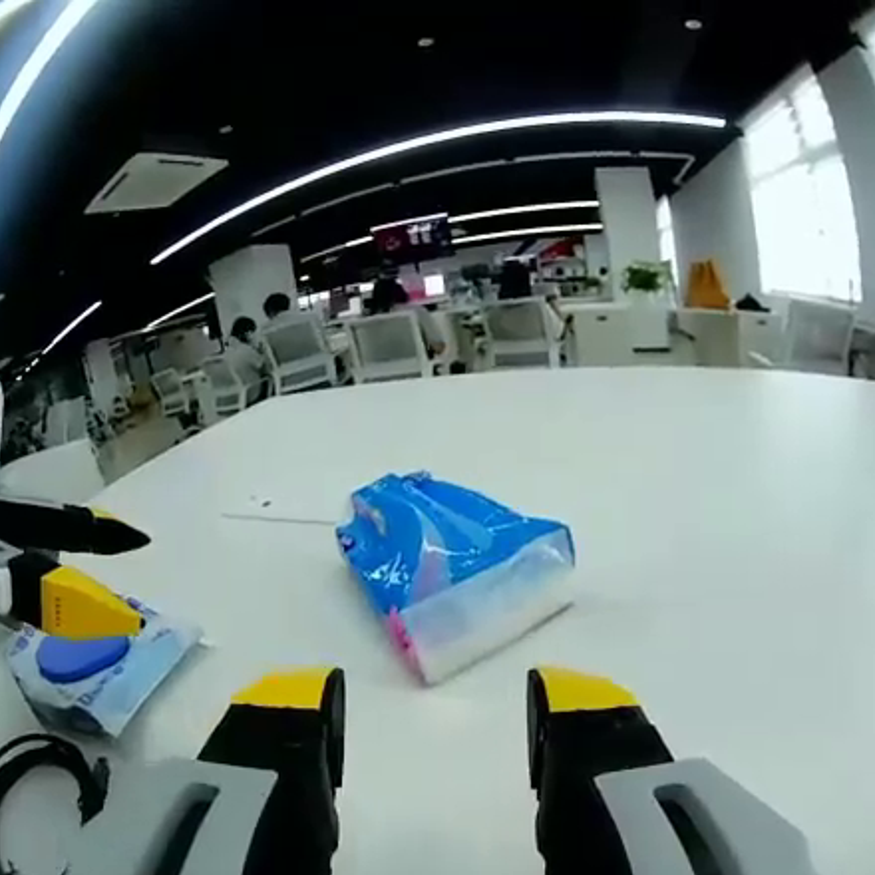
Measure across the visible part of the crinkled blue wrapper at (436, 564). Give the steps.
Physical span ≈ 9.7 cm
Edges: (369, 602), (522, 516)
Span in the image = √((522 - 369)² + (602 - 516)²) = 176 px
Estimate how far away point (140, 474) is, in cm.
67.6
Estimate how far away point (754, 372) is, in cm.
67.5
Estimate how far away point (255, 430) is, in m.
0.78
